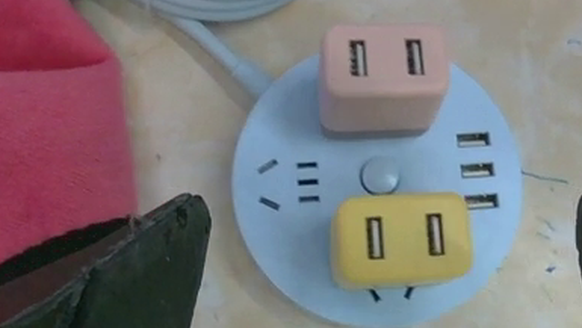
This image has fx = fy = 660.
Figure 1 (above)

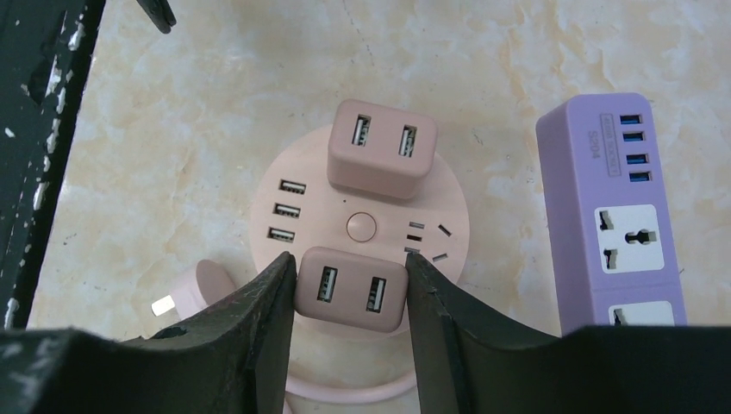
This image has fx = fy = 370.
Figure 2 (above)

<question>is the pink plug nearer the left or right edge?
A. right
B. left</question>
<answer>B. left</answer>
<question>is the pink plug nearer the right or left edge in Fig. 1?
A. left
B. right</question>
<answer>B. right</answer>
